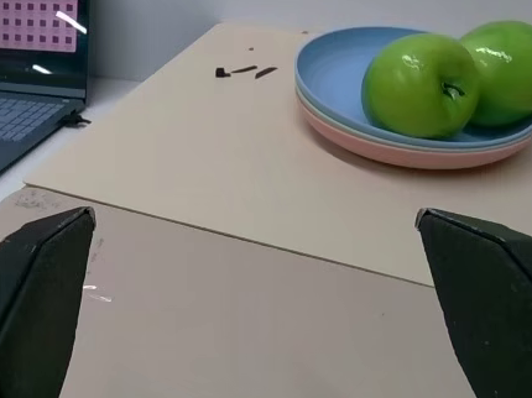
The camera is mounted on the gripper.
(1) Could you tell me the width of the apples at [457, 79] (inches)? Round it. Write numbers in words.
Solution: three inches
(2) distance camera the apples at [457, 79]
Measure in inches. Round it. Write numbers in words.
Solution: twelve inches
